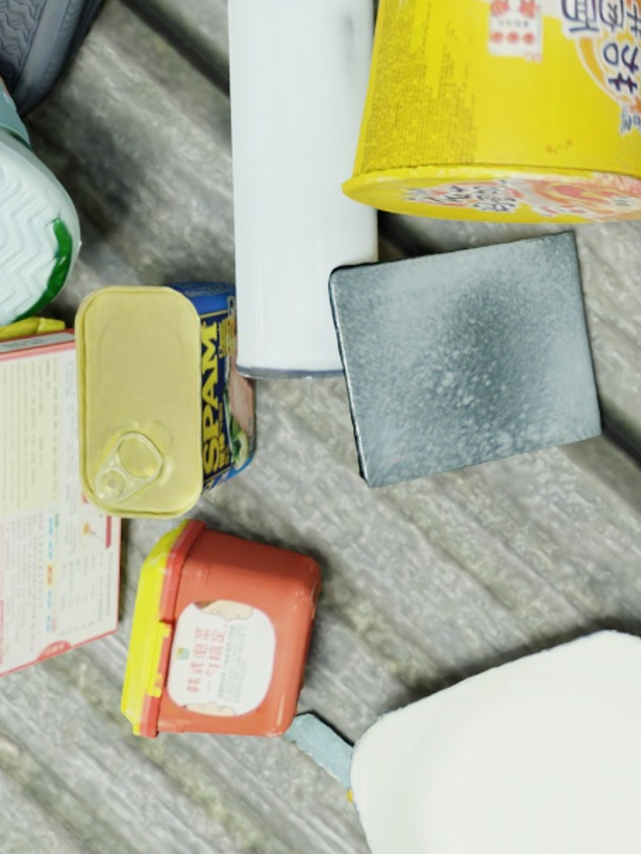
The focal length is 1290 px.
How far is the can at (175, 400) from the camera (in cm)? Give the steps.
Edges: (164, 286), (164, 518)
Actual size ~ 10.7 cm
Size in pixels = 518 - 286 = 232 px
Distance = focal length * actual size / size in pixels = 1290 * 10.7 / 232 = 59.5 cm
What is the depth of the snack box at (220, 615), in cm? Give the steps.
Edges: (201, 520), (201, 732)
Actual size ~ 10.0 cm
Size in pixels = 732 - 520 = 212 px
Distance = focal length * actual size / size in pixels = 1290 * 10.0 / 212 = 60.8 cm
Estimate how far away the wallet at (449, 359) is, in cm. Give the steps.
Edges: (345, 379), (590, 340)
Actual size ~ 11.1 cm
Size in pixels = sqrt((590 - 345)**2 + (379 - 340)**2) = 248 px
Distance = focal length * actual size / size in pixels = 1290 * 11.1 / 248 = 57.7 cm
